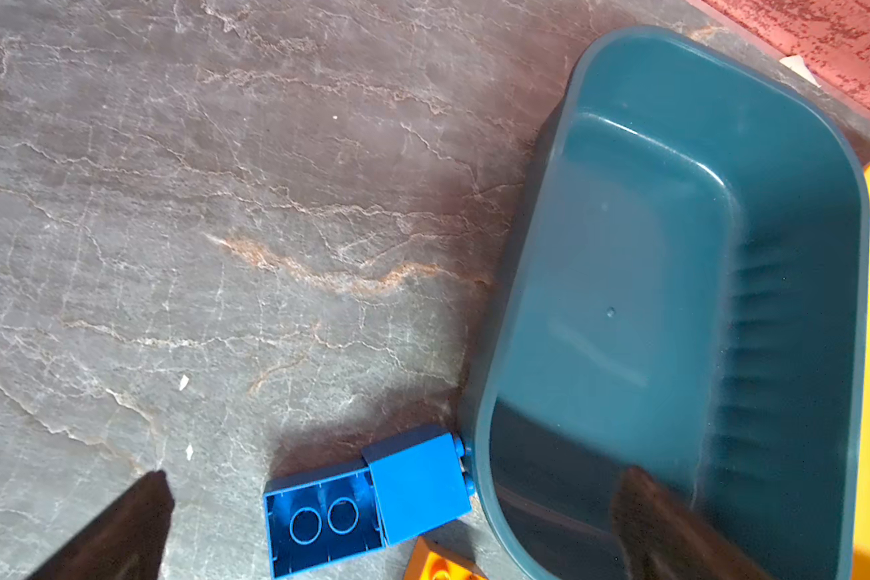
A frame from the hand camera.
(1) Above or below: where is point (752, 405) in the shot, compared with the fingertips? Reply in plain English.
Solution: Point (752, 405) appears above the fingertips in the shot.
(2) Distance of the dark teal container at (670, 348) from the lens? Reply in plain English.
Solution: The distance between the lens and the dark teal container is 0.259 m.
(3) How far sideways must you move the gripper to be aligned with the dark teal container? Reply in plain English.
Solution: In the left-right direction, the dark teal container is displaced from the claw by 0.163 m right.
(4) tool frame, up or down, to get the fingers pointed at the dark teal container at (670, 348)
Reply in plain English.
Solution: In the gripper's own frame, the vertical direction toward the dark teal container at (670, 348) is down.
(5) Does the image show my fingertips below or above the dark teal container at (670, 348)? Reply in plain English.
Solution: The fingertips appear below the dark teal container at (670, 348) in the image.
